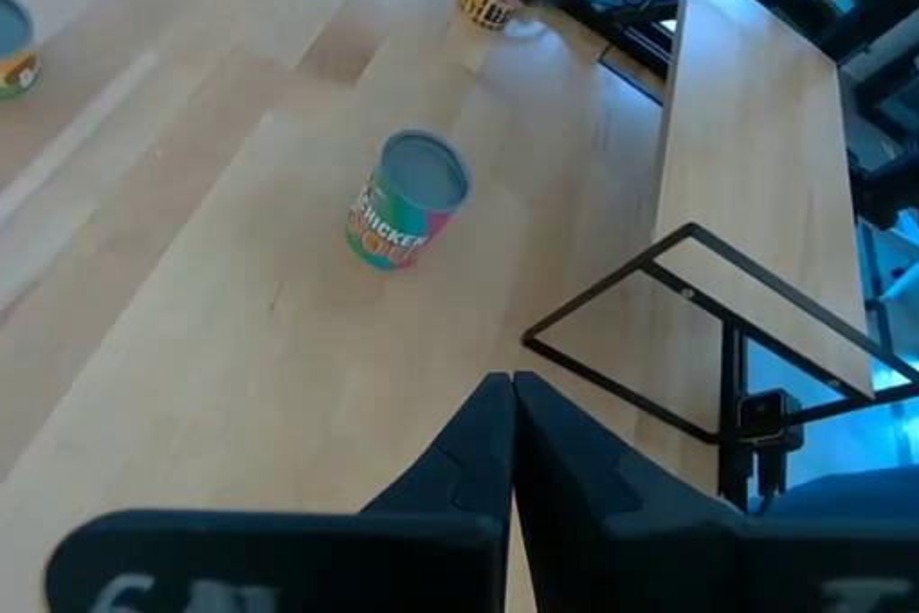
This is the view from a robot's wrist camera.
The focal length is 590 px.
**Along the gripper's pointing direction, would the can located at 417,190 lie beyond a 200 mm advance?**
yep

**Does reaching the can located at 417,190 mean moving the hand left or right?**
left

